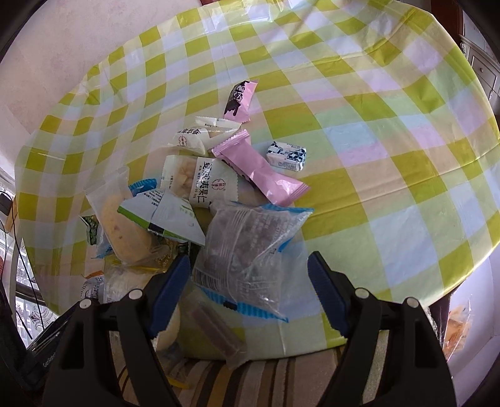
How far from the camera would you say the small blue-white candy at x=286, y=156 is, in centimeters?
Roughly 16.3 centimeters
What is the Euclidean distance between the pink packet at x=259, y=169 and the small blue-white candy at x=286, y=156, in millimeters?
Roughly 30 millimeters
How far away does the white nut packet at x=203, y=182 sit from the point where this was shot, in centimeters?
Roughly 17.6 centimeters
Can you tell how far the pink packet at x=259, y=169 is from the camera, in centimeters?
Roughly 15.2 centimeters
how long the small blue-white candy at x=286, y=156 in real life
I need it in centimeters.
Roughly 3.6 centimeters
